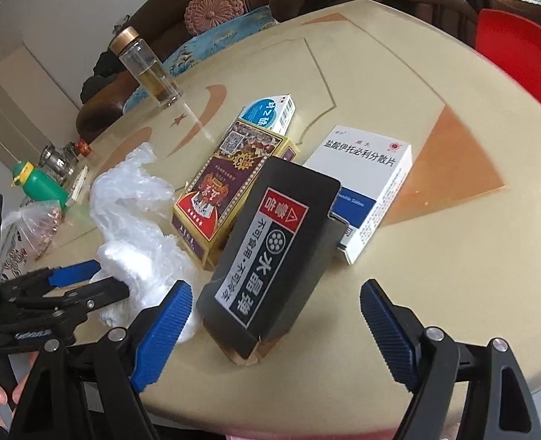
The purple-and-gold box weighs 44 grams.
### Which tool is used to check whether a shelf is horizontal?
A spirit level

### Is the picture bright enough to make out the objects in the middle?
Yes, it's well lit

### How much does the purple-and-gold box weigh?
The purple-and-gold box weighs 44 grams.

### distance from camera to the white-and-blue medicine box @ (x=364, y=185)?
13.9 centimetres

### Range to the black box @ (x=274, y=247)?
12.0 centimetres

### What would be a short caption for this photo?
Gripper above a cluttered tabletop

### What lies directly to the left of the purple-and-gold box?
A crumpled whitish plastic bag

